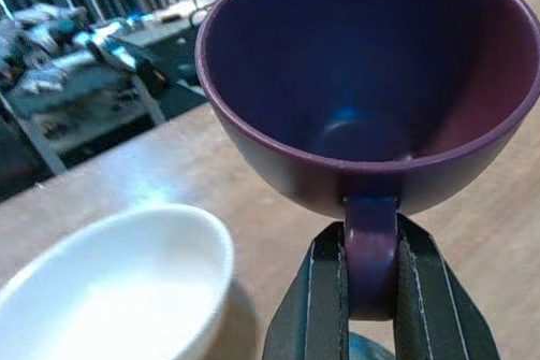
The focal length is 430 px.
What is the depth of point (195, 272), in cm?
26.0
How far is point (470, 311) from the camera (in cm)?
7.4
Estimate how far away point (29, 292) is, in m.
0.260
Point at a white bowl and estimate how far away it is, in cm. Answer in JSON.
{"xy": [105, 320], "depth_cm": 26.3}
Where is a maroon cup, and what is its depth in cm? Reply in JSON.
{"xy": [370, 75], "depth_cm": 15.8}
